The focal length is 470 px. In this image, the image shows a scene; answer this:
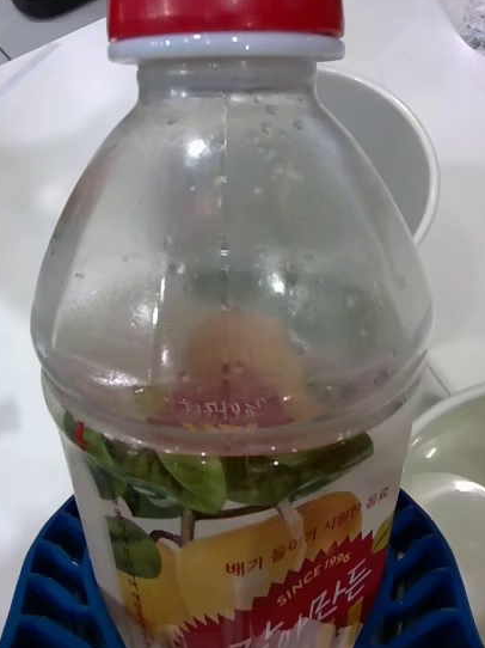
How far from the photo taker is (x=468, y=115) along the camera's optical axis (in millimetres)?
610

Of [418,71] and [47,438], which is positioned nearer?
[47,438]

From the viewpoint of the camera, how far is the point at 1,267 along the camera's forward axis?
58.3 cm

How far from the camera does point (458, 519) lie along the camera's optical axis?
0.404 meters

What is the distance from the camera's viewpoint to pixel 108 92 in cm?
69.5

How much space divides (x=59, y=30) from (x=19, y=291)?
1837 millimetres

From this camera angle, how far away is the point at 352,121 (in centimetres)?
36.3

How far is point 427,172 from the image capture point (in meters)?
0.307

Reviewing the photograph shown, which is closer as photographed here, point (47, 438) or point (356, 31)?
point (47, 438)

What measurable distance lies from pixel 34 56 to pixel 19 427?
1.972ft

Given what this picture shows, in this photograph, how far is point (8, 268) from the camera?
1.910ft

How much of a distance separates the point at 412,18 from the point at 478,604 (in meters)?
0.749

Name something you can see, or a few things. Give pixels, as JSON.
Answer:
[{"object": "plastic bottle", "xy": [229, 341]}]

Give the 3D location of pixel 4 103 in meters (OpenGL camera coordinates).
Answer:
(-0.364, 0.337, -0.710)

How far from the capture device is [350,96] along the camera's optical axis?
34.8 cm

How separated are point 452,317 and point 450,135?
25.5cm

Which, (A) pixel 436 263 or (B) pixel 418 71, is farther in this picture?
(B) pixel 418 71

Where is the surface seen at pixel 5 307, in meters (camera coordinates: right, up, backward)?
(-0.285, 0.019, -0.558)
